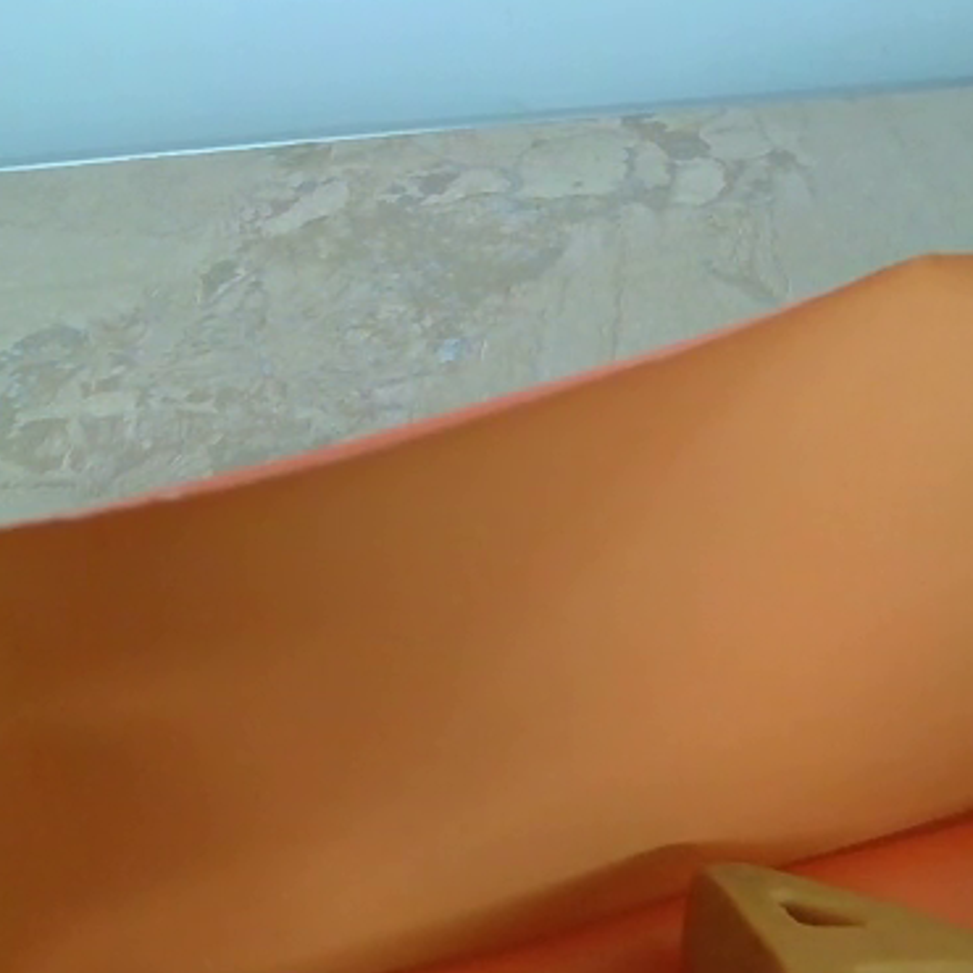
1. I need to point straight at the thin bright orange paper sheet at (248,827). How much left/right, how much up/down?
0.4 inches left and 0.8 inches up.
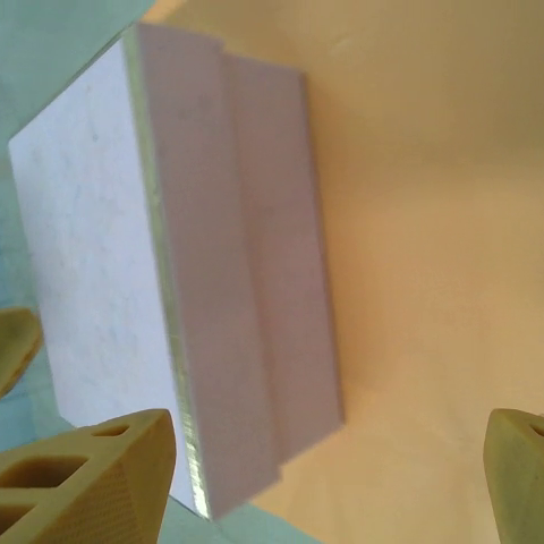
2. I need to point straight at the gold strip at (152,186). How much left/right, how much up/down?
2.0 inches left and 1.4 inches up.
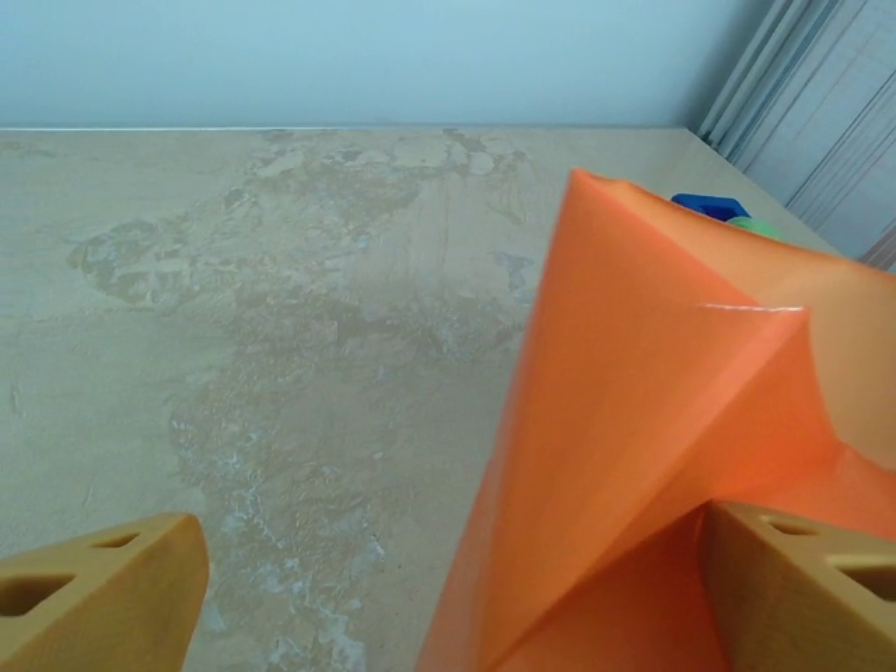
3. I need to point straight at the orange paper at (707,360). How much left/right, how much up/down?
1.4 inches right and 1.4 inches up.
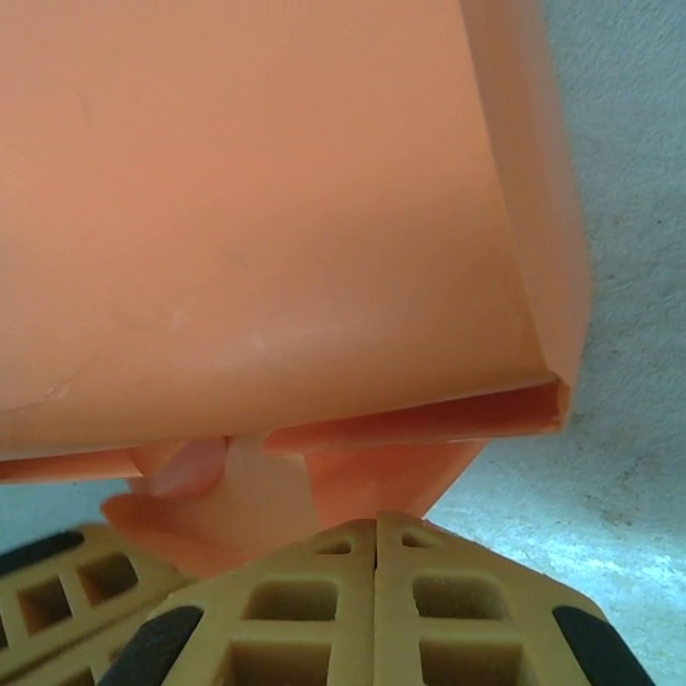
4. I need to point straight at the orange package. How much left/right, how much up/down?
0.4 inches left and 2.2 inches up.
